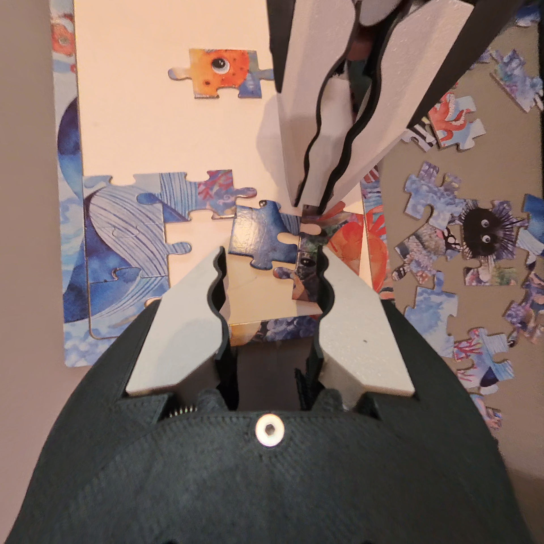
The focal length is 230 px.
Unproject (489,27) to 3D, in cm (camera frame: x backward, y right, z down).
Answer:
(-8.6, 8.2, -9.2)

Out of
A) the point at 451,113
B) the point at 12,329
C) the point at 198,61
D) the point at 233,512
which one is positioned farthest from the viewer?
the point at 451,113

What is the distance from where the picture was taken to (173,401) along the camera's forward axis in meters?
0.061

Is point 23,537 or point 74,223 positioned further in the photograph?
point 74,223

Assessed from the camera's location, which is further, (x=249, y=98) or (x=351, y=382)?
(x=249, y=98)

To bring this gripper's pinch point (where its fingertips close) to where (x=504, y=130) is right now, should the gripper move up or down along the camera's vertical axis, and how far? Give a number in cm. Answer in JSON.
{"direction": "up", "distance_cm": 10.3}

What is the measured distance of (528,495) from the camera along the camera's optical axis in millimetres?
169

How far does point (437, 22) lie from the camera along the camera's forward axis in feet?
0.285

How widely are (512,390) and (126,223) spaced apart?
30.5 cm

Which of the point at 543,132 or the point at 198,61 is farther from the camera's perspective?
the point at 543,132

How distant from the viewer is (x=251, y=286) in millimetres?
155

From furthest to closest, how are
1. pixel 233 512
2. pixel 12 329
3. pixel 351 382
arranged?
pixel 12 329 > pixel 351 382 > pixel 233 512

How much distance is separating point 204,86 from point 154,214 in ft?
0.317

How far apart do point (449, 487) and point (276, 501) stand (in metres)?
0.032

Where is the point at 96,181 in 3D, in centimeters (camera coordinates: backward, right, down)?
(-14.6, -11.3, -5.8)

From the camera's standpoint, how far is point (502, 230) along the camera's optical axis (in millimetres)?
184

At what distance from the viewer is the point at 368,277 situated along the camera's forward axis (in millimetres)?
167

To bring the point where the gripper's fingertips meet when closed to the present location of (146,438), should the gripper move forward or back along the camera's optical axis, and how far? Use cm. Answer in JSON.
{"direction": "back", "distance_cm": 10.4}

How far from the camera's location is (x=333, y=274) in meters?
0.105

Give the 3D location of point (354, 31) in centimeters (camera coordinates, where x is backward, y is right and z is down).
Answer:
(-9.3, 3.3, -9.8)

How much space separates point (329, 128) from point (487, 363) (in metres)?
0.214

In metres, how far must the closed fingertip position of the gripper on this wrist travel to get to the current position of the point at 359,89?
0.144

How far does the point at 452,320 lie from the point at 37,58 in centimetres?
33.8

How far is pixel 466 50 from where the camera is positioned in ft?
0.297

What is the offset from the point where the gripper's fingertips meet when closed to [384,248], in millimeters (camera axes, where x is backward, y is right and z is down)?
(-18, 84, -2)

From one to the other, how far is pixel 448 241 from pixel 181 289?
196 mm

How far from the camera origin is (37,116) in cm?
14.4
